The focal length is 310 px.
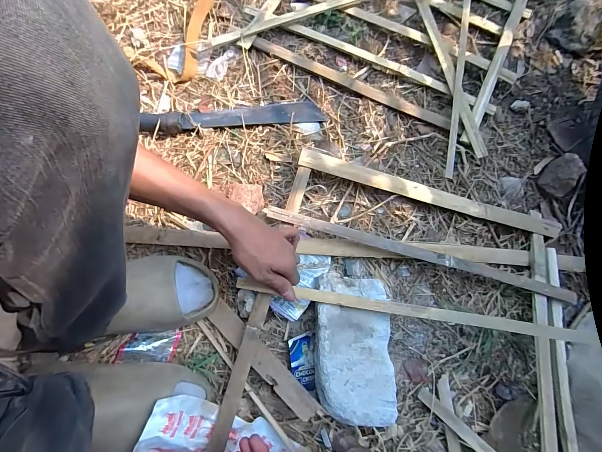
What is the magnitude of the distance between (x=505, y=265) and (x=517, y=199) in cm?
12.8

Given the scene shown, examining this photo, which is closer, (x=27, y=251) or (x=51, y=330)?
(x=27, y=251)

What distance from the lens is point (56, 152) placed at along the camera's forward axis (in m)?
0.136

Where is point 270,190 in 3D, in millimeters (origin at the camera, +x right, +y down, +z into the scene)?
(-53, -62, 528)

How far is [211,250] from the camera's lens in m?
0.495

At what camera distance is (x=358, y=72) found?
0.594 metres

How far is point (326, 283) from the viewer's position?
45.1cm

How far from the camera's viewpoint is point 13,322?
333mm

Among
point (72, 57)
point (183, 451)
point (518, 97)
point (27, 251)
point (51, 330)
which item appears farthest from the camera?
point (518, 97)

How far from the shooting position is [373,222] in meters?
0.530

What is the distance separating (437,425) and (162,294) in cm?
46.0

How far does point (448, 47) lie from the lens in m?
0.593

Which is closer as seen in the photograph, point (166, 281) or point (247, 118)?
point (166, 281)

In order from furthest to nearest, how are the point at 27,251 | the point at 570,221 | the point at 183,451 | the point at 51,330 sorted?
1. the point at 570,221
2. the point at 183,451
3. the point at 51,330
4. the point at 27,251

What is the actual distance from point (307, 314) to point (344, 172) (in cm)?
24.0

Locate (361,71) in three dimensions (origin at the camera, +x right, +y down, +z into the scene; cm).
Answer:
(11.8, -29.9, 59.3)

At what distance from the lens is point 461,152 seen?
1.806ft

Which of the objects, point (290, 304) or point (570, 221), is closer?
point (290, 304)

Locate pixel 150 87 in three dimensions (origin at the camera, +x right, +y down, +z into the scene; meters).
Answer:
(-0.279, -0.257, 0.568)

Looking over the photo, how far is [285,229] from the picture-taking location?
1.521 ft

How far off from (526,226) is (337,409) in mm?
431

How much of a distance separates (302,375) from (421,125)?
0.478 metres

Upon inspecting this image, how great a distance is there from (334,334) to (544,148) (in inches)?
20.90
